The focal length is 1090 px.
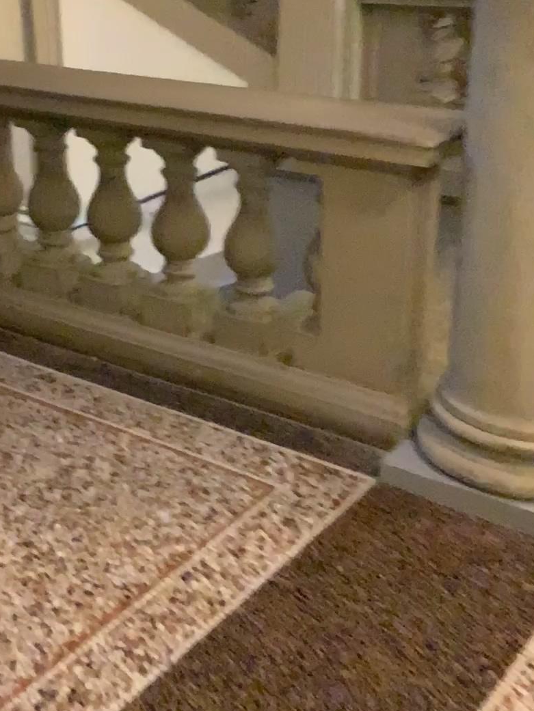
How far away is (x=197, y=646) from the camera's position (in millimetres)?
2229

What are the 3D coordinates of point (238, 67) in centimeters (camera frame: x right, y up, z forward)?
(-9, 90, 337)

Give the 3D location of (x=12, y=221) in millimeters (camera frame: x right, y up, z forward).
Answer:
(-855, 450, 3612)

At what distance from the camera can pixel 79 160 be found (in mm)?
3423

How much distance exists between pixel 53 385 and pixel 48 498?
652 millimetres

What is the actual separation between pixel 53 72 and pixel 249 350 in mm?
1058

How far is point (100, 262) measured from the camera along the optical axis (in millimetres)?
3483

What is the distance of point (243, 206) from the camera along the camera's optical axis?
314cm

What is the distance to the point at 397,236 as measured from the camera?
9.20ft

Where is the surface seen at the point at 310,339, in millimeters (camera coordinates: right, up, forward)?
(120, 46, 3078)

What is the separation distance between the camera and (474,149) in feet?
8.19

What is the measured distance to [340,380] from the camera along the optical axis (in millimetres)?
3001

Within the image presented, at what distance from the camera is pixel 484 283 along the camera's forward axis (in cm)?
254

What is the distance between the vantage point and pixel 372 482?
2814 mm
